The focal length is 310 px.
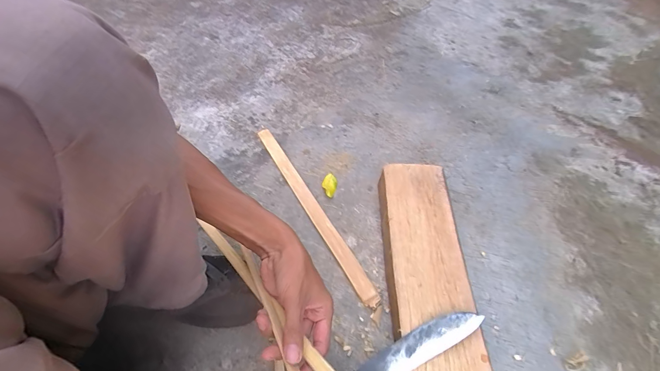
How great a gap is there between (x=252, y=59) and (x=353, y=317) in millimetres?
715

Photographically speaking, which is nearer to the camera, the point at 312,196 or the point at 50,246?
the point at 50,246

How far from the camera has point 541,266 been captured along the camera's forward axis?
0.54 meters

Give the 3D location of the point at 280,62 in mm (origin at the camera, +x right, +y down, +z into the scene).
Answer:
(-134, -338, 852)

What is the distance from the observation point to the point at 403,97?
78.4cm

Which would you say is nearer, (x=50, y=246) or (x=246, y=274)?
(x=50, y=246)

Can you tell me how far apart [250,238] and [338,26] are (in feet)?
2.62

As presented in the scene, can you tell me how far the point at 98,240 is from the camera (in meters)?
0.19

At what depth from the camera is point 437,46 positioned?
0.90 m

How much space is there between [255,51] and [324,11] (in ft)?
0.95

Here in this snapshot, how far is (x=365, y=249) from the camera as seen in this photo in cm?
55.8

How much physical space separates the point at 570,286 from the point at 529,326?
0.11 m

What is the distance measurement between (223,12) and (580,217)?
1092mm

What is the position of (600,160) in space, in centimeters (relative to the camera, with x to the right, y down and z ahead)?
(57.5, -5.2, 66.1)

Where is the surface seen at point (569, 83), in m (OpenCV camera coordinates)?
(0.624, -0.266, 0.810)

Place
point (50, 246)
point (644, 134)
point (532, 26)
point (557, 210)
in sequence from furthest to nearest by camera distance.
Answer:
point (532, 26) > point (644, 134) > point (557, 210) > point (50, 246)

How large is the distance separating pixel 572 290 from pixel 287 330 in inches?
18.94

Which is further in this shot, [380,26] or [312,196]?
[380,26]

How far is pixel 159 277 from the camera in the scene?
339mm

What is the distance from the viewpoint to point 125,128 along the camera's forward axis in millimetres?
157

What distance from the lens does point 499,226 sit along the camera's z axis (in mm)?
581

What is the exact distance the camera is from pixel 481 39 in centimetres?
91.5

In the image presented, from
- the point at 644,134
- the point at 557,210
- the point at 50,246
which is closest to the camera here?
the point at 50,246
